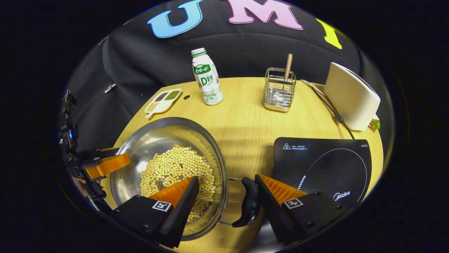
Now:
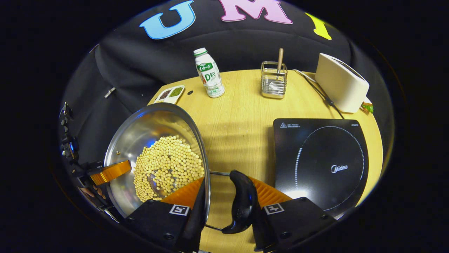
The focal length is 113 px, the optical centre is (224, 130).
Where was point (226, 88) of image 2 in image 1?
[224, 95]
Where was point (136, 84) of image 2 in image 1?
[136, 83]
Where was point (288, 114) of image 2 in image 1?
[292, 130]
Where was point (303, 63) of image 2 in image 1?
[311, 73]
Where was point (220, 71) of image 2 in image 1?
[220, 75]
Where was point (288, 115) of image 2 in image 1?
[293, 132]
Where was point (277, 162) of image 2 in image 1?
hidden
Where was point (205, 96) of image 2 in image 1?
[201, 103]
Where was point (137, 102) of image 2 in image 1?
[135, 102]
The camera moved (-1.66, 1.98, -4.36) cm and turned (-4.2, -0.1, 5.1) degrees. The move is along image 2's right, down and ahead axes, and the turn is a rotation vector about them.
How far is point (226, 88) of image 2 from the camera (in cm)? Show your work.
Match in image 1: (224, 95)
Lens distortion: too large to triangulate
Depth ≈ 41.7 cm
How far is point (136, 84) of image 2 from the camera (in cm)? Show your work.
Match in image 1: (136, 83)
Lens distortion: too large to triangulate
Depth ≈ 56.3 cm
